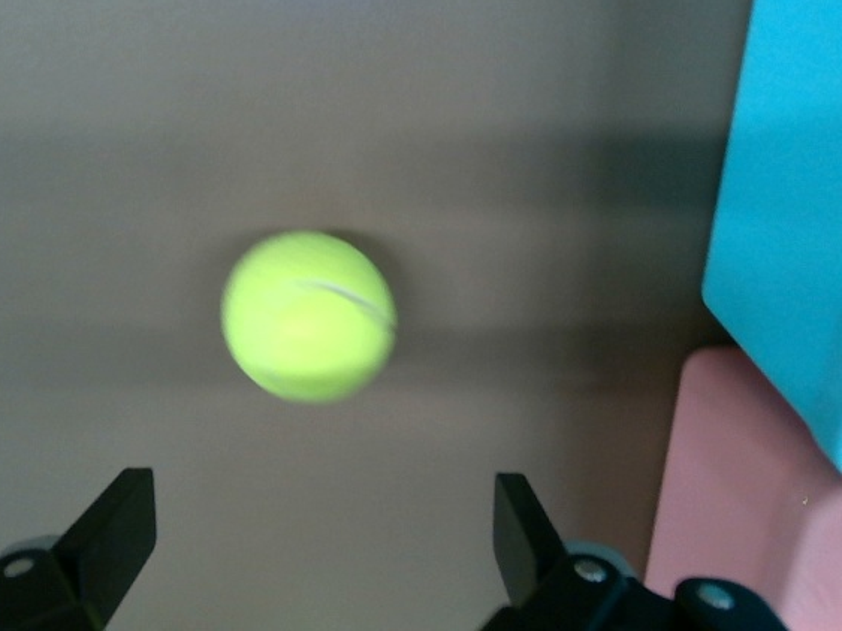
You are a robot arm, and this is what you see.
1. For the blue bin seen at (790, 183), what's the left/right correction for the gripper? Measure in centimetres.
15.3 to the right
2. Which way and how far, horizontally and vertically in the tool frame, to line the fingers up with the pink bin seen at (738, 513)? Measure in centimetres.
15.6 to the right, then 4.0 down
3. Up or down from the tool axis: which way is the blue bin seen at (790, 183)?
up
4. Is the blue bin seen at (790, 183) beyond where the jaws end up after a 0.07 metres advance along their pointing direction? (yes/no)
No.
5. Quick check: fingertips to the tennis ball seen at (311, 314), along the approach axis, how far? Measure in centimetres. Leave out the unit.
5.8
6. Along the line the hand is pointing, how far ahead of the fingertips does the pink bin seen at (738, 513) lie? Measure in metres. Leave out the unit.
0.054
